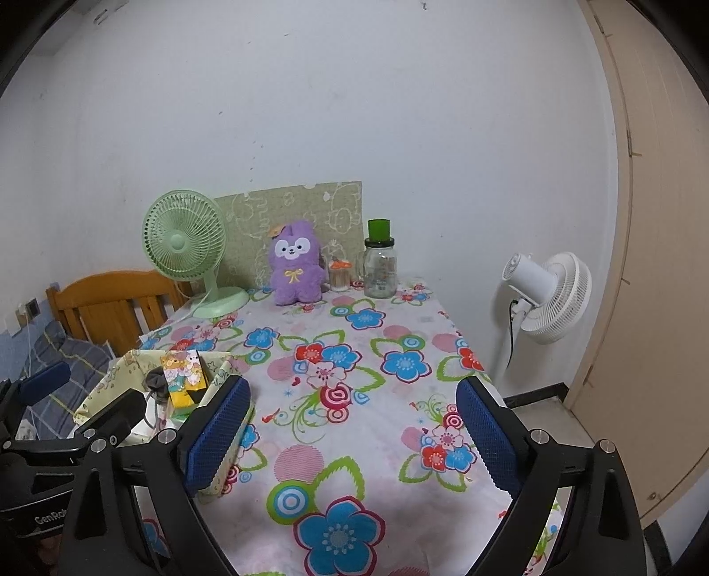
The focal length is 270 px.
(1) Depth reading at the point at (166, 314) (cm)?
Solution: about 81.9 cm
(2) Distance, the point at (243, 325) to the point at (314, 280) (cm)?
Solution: about 20.6 cm
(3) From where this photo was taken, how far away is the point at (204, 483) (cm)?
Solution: about 6.3 cm
